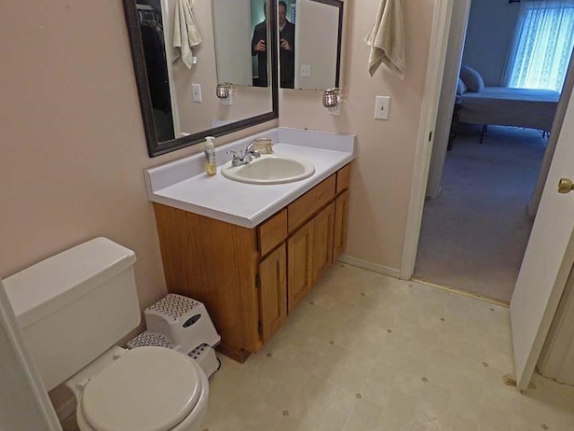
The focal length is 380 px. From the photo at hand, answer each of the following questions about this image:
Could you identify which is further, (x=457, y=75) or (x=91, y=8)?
(x=457, y=75)

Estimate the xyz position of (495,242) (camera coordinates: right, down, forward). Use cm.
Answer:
(157, 20, 282)

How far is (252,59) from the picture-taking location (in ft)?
6.87

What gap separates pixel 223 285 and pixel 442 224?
7.08 ft

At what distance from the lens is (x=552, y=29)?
641 centimetres

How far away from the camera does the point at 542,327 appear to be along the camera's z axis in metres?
1.47

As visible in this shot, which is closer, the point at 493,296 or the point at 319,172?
the point at 319,172

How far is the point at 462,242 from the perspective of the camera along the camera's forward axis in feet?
9.25

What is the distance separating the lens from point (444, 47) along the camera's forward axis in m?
1.83

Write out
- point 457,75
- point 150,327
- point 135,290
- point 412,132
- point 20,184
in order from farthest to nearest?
point 457,75 → point 412,132 → point 150,327 → point 135,290 → point 20,184

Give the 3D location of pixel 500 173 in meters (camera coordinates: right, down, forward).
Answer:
(2.49, -0.50, 4.37)

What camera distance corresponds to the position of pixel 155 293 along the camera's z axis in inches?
69.5

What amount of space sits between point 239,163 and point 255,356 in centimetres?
95

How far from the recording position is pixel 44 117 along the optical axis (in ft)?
3.91

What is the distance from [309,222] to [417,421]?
95 cm

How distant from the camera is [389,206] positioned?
2.24 metres

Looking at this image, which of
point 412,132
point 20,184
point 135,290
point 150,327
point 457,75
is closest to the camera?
point 20,184

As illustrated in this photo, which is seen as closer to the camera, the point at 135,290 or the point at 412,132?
the point at 135,290

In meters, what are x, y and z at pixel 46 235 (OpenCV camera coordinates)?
(-0.81, 0.07, 1.28)

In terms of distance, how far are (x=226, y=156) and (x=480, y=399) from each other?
5.29ft

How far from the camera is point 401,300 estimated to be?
218 centimetres

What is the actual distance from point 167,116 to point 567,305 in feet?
5.99

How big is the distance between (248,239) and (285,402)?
2.34 feet
